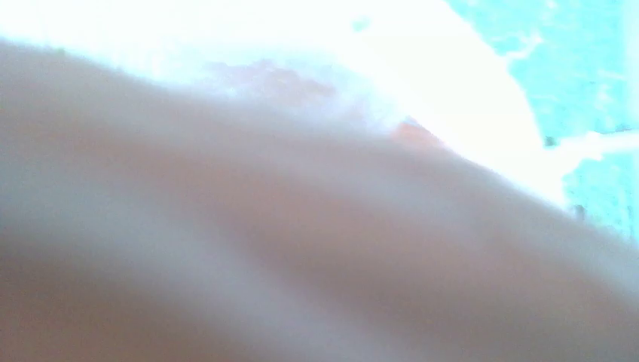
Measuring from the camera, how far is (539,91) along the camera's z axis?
0.409 m

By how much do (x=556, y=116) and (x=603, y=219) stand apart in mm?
186

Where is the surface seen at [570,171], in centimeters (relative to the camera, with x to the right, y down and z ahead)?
(34.1, -1.6, 43.6)

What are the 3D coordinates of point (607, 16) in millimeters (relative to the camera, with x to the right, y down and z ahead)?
(454, -261, 507)

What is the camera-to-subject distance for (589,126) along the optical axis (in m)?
0.467

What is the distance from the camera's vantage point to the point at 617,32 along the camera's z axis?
52.1 cm

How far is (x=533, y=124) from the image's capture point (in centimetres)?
40.0

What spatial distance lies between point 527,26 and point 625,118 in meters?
0.282

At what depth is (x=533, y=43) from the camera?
0.405 meters

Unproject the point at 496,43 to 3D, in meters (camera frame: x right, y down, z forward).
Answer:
(0.204, -0.160, 0.370)

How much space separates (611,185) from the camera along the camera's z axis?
49.1 centimetres

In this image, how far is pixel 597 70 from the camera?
0.486 m

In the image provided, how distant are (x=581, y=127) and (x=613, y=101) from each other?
0.383 feet

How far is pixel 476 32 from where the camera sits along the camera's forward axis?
0.354m

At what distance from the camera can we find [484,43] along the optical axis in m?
0.359
